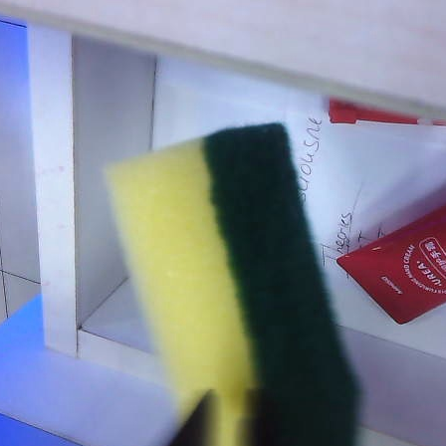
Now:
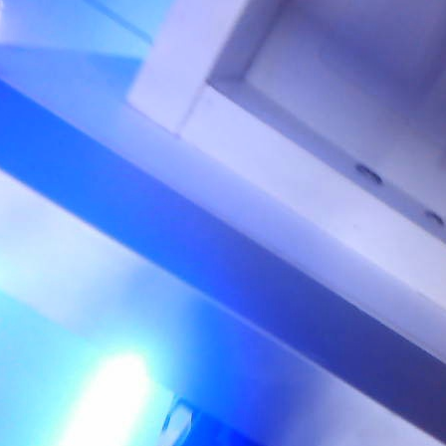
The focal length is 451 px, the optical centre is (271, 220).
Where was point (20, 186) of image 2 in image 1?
out of view
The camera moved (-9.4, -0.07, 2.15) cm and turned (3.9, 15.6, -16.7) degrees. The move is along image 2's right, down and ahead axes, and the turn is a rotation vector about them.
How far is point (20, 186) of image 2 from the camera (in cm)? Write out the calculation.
Same point in image 1: out of view, so can't triangulate
Depth: about 7.6 cm
